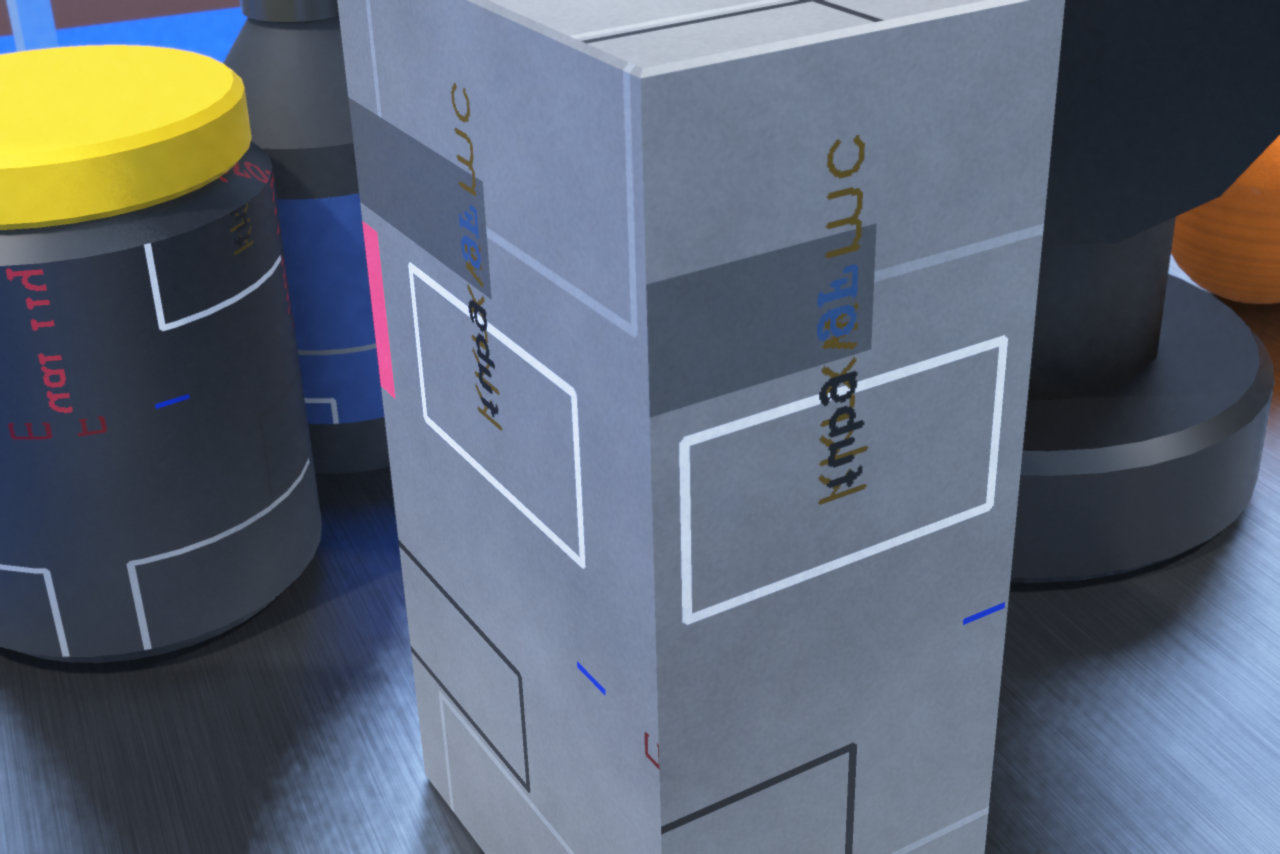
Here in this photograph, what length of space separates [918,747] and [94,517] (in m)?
0.180

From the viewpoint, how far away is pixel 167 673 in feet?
1.187

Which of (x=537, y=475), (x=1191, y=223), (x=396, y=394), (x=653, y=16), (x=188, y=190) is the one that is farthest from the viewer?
(x=1191, y=223)

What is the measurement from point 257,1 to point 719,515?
23.7 centimetres

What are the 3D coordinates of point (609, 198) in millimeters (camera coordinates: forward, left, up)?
(196, 4, 27)

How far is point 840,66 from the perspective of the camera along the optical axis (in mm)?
196

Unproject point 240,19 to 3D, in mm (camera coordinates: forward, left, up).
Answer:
(4342, 1049, 1070)

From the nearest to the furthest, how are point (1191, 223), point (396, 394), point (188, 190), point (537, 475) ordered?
point (537, 475) < point (396, 394) < point (188, 190) < point (1191, 223)

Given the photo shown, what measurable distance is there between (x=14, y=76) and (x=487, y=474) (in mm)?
172

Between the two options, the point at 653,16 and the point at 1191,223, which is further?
the point at 1191,223

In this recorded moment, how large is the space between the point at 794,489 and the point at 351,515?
0.220m

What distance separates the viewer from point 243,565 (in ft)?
1.198

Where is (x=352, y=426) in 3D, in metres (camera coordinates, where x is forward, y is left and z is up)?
(0.432, 0.075, 0.000)

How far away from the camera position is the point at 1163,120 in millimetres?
339

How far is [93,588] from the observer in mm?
350

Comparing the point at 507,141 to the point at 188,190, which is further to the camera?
the point at 188,190

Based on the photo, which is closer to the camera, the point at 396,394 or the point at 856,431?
the point at 856,431

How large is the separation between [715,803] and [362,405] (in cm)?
21.8

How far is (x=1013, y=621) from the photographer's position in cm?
37.1

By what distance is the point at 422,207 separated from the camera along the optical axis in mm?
248

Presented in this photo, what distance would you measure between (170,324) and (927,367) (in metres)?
0.172

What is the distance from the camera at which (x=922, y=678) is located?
0.823ft

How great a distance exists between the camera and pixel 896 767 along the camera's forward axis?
0.256 m
